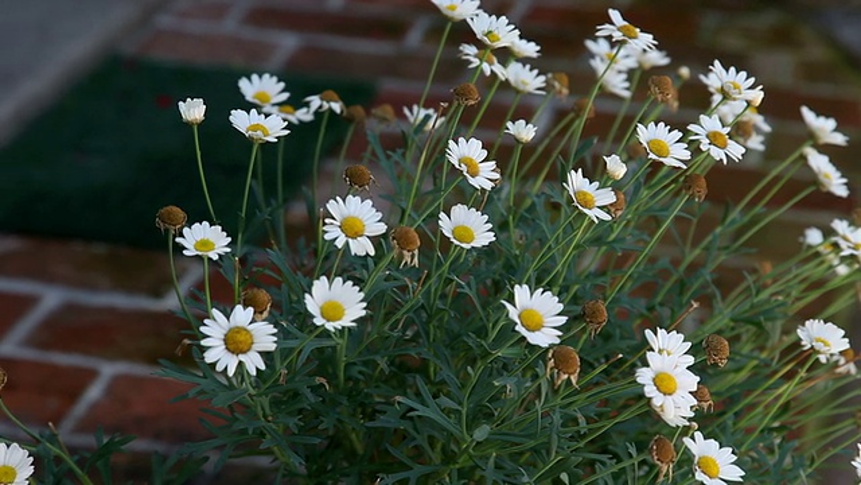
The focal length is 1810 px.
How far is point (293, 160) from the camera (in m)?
1.75
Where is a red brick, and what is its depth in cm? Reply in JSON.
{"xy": [328, 23], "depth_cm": 211.1}
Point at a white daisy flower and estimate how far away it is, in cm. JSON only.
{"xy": [237, 340], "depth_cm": 98.9}
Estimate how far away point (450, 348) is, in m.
1.10
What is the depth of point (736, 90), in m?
1.10
